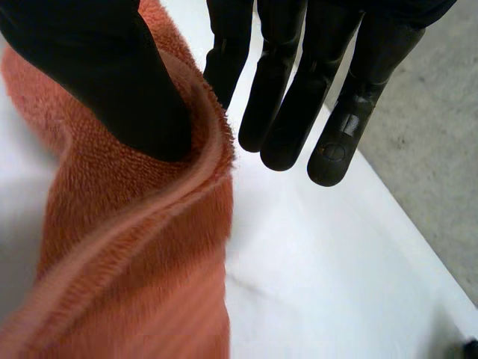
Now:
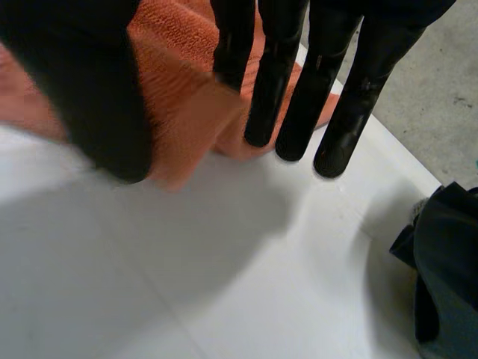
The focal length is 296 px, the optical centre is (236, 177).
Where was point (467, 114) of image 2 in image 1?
out of view
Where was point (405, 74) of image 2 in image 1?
[442, 187]
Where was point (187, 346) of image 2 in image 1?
out of view
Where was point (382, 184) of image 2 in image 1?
[421, 321]
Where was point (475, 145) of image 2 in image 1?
out of view
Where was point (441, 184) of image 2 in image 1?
[463, 290]
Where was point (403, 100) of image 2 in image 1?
[437, 209]
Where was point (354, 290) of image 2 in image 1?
out of view
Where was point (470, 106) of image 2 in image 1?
out of view
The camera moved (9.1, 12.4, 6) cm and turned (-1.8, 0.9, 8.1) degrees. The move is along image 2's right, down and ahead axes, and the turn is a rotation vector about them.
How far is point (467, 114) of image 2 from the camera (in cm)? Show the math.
Same point in image 1: out of view, so can't triangulate
Depth ≈ 47.1 cm
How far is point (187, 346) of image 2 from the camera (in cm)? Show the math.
Same point in image 1: out of view, so can't triangulate
Depth ≈ 9.6 cm
